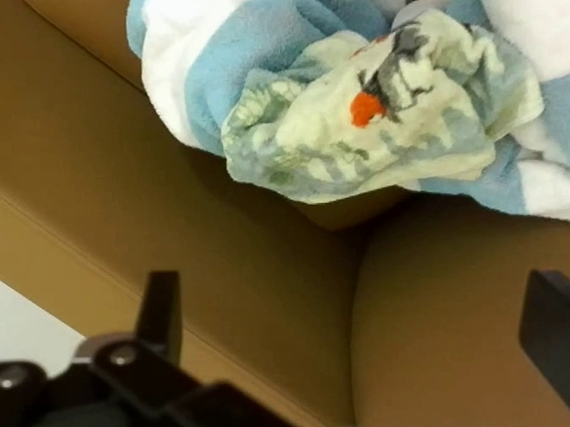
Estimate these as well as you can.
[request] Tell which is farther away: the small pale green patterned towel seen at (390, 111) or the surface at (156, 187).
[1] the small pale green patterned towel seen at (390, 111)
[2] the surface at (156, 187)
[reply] 2
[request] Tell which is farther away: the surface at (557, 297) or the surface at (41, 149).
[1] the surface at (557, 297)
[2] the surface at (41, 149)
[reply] 2
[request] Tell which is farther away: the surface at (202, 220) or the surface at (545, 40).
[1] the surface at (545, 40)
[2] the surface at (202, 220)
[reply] 2
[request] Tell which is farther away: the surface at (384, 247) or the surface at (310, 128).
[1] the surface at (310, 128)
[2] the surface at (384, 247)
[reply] 2
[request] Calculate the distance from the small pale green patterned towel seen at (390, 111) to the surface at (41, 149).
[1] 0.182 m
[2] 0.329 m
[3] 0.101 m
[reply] 2
